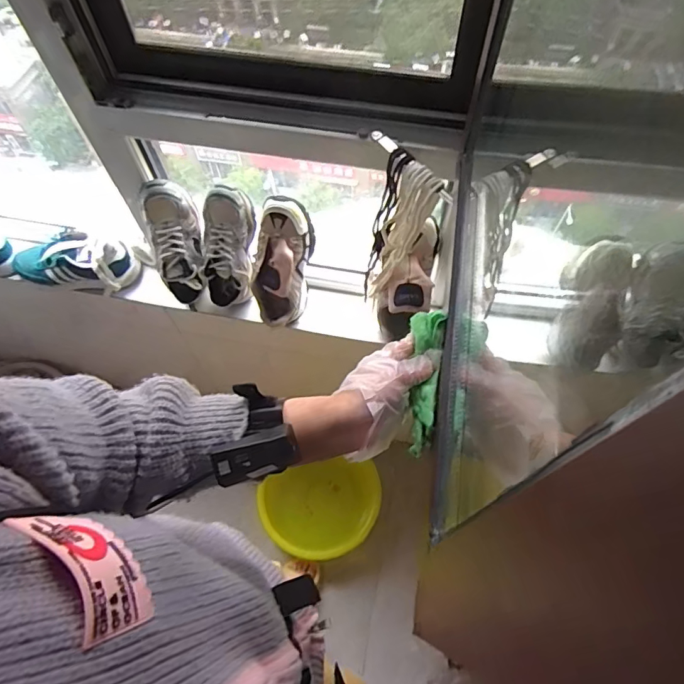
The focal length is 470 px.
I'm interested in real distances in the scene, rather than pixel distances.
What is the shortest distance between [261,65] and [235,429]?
58.2 centimetres

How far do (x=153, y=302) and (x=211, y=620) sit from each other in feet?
2.911

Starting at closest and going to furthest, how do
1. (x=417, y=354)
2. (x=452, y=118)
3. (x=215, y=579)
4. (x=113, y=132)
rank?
(x=215, y=579) → (x=417, y=354) → (x=452, y=118) → (x=113, y=132)

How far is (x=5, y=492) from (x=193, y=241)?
0.768 m

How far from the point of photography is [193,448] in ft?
1.325

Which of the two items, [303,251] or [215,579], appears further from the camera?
[303,251]

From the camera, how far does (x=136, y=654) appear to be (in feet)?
0.736

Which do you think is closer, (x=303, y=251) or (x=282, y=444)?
(x=282, y=444)

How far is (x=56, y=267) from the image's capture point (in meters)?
1.034

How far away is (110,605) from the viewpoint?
0.725 ft

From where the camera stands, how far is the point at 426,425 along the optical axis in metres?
0.438

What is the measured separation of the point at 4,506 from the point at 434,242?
0.754m

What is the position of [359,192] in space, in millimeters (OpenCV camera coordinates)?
(44, -364, 1150)

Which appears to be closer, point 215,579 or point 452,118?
point 215,579

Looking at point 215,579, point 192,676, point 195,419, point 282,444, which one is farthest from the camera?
point 195,419

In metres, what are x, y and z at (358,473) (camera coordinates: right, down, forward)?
(0.048, 0.392, 1.400)

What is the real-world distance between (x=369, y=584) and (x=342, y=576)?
8.7cm

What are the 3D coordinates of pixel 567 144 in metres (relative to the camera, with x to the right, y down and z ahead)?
(0.327, -0.287, 0.686)

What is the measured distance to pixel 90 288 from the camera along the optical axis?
3.514 feet

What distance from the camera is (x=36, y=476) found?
0.878 ft

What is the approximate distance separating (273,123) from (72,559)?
2.208 feet

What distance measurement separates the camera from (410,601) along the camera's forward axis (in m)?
1.292

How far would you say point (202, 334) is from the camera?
3.696ft
